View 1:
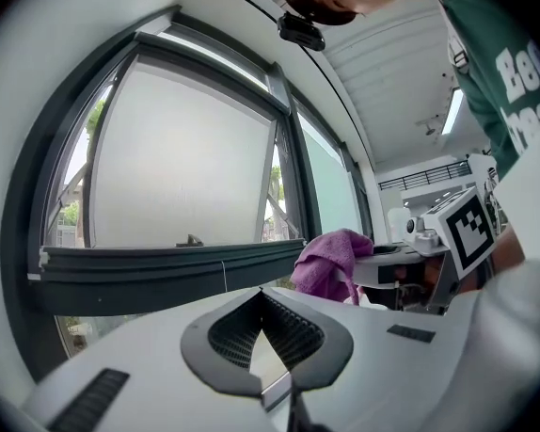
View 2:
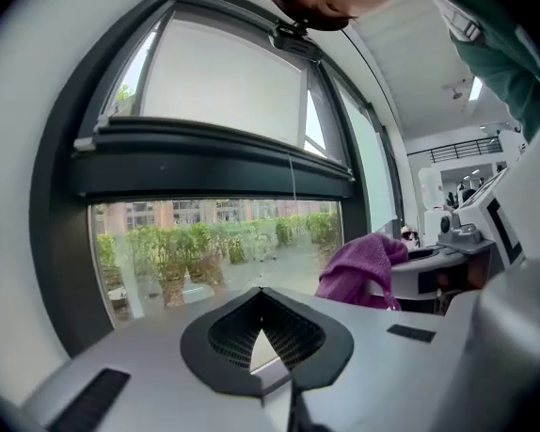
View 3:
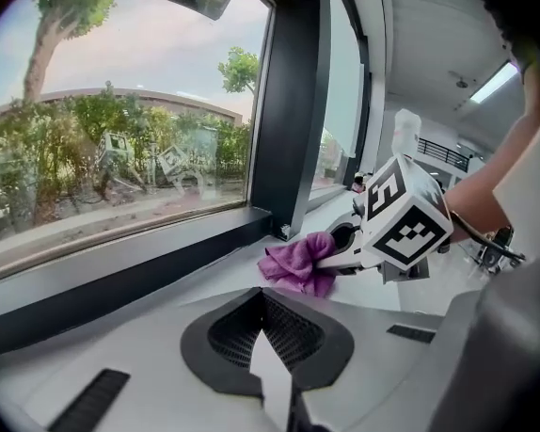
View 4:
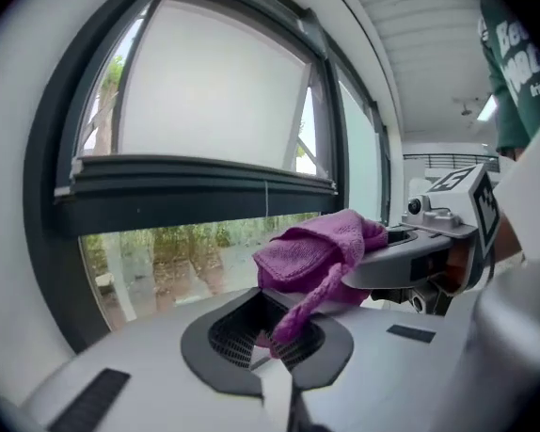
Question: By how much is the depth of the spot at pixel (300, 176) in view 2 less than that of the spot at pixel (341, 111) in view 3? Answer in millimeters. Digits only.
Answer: 442

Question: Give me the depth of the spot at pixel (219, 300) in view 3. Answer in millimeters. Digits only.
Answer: 80

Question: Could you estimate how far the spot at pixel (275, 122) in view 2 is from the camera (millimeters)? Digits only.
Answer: 582

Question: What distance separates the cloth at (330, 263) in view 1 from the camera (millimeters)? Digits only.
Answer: 142

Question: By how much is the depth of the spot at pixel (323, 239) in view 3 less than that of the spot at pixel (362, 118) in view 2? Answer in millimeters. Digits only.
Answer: 1088

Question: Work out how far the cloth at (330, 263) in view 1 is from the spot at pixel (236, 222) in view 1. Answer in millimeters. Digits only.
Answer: 581

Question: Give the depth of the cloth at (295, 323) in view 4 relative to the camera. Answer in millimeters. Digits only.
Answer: 66

